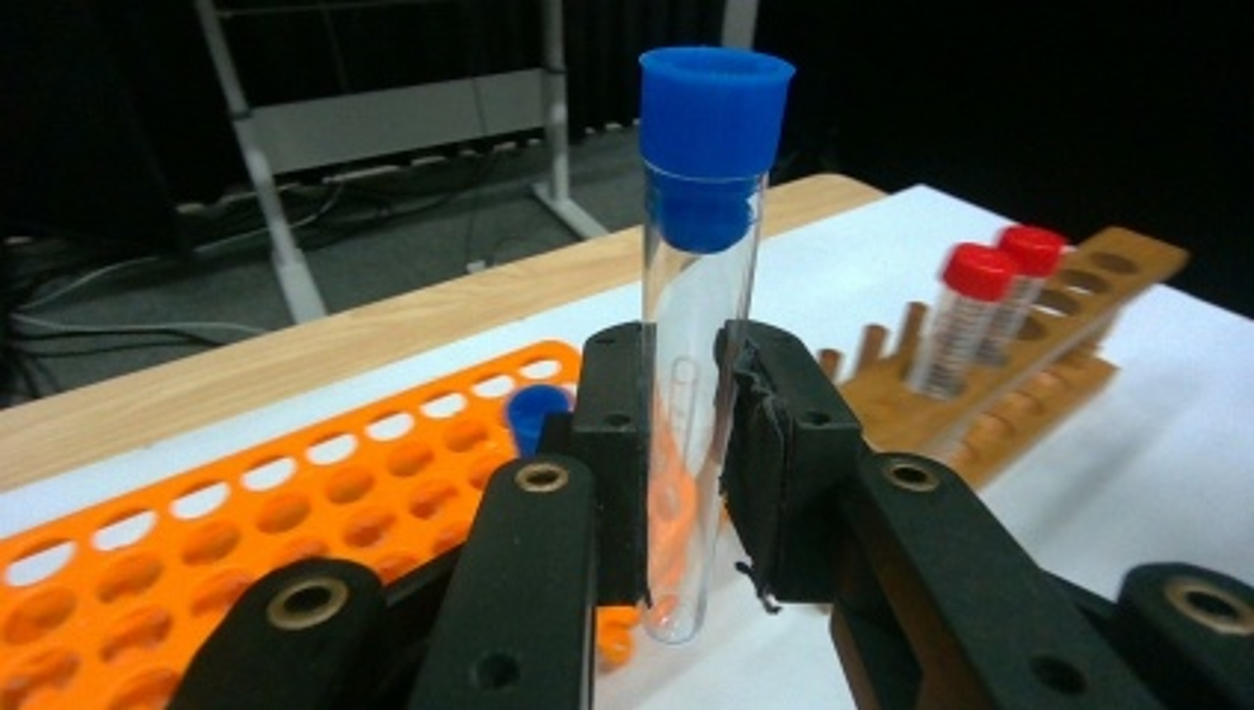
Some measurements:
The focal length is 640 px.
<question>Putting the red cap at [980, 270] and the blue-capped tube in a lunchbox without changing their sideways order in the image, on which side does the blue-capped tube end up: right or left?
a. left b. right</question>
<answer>a. left</answer>
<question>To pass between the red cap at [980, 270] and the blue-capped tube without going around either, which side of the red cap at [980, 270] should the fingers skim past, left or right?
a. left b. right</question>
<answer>a. left</answer>
